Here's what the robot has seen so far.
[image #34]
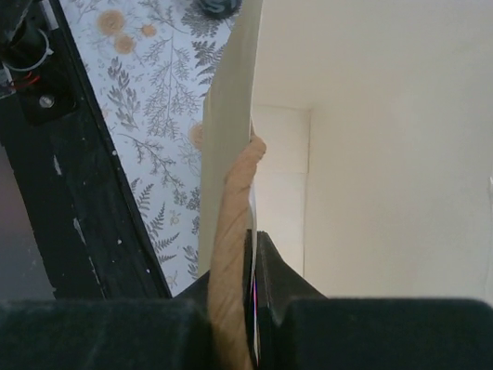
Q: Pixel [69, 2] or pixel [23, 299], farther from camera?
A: pixel [69, 2]
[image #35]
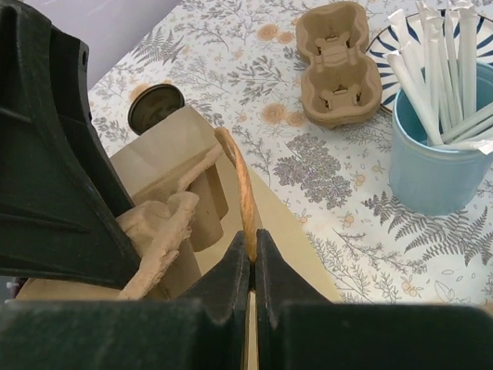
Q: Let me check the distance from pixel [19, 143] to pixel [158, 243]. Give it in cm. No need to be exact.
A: 7 cm
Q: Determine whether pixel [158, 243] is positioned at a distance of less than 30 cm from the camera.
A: yes
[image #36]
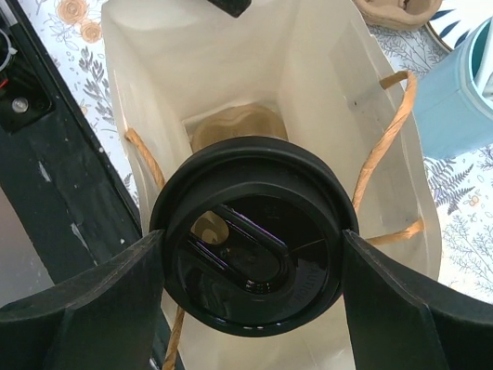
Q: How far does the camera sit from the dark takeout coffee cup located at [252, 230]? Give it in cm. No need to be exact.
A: 14 cm
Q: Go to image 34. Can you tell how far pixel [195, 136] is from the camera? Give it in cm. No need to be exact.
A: 48 cm
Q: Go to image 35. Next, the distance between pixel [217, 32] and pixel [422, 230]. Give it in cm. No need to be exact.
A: 52 cm
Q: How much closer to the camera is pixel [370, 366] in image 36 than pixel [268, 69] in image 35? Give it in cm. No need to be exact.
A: 53 cm
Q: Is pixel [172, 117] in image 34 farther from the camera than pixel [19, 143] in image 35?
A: yes
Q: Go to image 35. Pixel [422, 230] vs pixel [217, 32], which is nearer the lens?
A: pixel [422, 230]
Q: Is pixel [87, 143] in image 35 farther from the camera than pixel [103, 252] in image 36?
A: no
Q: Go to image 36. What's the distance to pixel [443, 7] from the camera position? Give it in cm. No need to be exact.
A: 46 cm
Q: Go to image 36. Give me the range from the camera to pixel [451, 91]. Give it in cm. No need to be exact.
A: 32 cm
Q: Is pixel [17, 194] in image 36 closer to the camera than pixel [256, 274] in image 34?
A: no
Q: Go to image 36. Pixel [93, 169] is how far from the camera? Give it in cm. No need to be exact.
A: 46 cm
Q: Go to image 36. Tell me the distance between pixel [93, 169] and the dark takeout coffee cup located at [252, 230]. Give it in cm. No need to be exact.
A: 38 cm
